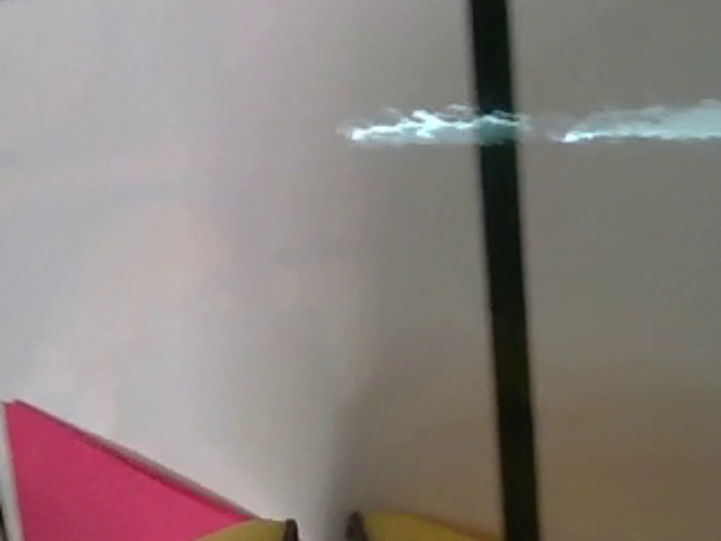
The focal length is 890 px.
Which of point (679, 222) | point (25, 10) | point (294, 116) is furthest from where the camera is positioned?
point (25, 10)

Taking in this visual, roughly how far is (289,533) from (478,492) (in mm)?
19

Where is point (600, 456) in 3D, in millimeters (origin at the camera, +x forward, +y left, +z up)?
(76, -20, -15)

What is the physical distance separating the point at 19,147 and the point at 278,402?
0.173ft

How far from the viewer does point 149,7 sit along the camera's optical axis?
0.095 meters

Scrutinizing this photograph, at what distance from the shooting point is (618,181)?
6.9 centimetres

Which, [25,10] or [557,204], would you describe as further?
[25,10]

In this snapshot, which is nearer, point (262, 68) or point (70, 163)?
point (262, 68)

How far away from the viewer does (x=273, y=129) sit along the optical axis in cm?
8.9

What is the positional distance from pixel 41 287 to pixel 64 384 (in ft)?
0.047

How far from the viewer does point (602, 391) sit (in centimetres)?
7.4

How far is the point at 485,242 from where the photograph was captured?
77 millimetres

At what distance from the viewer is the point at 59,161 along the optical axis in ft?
0.371

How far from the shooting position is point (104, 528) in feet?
0.422

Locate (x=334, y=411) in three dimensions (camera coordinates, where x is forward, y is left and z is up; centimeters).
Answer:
(9.3, 0.3, -1.5)

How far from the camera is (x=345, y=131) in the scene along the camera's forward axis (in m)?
0.083

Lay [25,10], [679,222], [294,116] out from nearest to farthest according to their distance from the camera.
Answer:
1. [679,222]
2. [294,116]
3. [25,10]

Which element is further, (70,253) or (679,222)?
(70,253)

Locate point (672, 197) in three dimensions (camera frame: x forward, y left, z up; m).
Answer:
(0.066, -0.023, 0.005)

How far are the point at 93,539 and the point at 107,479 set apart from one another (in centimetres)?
1.3

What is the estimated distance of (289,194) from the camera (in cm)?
9.0

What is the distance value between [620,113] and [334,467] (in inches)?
1.92
